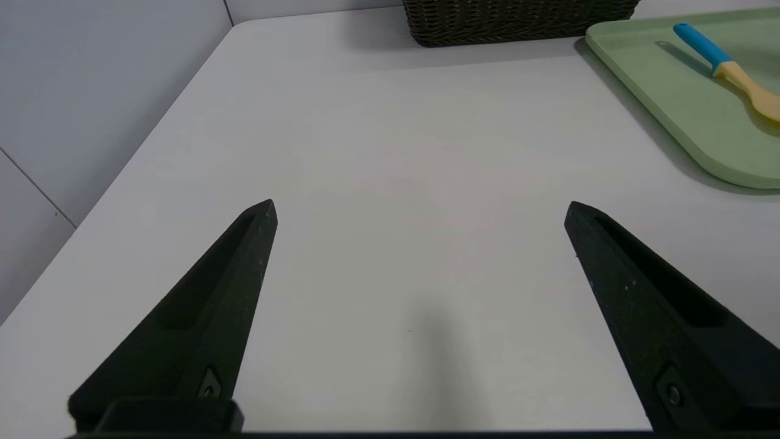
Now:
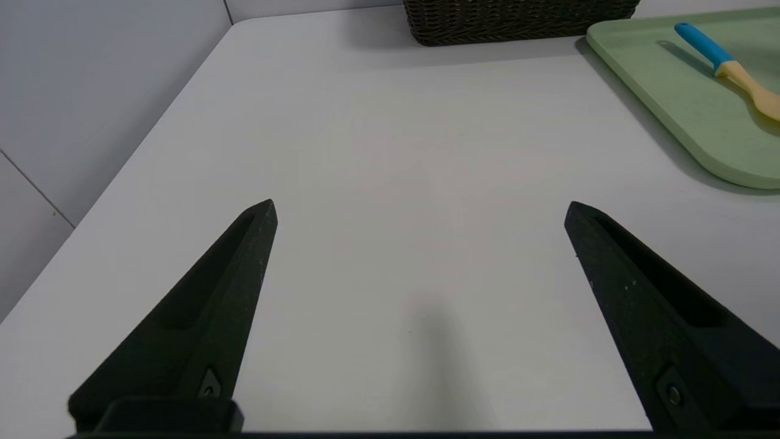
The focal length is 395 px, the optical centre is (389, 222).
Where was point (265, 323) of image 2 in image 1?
[266, 322]
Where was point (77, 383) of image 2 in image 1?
[77, 383]
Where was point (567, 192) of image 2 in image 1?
[566, 193]
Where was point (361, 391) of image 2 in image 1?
[361, 390]
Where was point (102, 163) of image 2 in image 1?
[103, 164]
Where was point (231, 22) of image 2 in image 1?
[232, 23]
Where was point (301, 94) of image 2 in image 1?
[302, 95]
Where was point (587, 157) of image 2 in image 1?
[586, 157]
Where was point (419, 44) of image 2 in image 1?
[419, 45]
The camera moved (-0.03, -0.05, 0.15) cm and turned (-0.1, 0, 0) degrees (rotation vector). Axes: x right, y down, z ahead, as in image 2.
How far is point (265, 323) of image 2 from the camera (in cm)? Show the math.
Match in image 1: (266, 322)
Lens distortion: small
Without the rotation = (266, 322) rotated by (0.1, 0, 0) degrees = (266, 321)
Parallax in y = 321 − 323 = -2 px, too small to triangulate
Depth ≈ 20.7 cm
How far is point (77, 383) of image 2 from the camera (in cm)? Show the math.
Match in image 1: (77, 383)
Lens distortion: small
Without the rotation = (77, 383) rotated by (0.1, 0, 0) degrees = (77, 382)
Parallax in y = 382 − 383 = -1 px, too small to triangulate
Depth ≈ 19.2 cm
